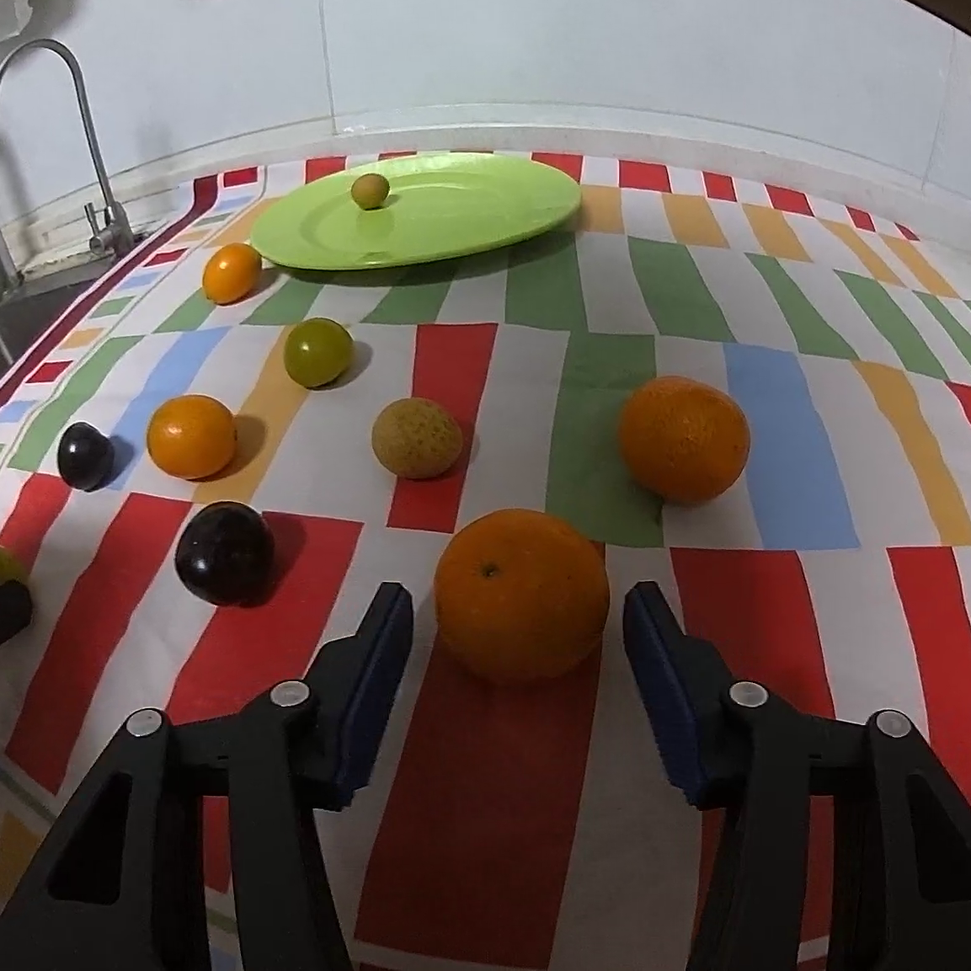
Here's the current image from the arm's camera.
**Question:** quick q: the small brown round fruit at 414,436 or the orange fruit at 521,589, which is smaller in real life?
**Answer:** The small brown round fruit

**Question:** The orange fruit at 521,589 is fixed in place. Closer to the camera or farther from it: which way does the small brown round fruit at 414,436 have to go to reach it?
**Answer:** Closer

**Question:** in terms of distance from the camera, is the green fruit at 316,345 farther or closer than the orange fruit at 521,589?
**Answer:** Farther

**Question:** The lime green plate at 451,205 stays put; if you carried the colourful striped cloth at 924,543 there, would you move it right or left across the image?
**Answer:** Left

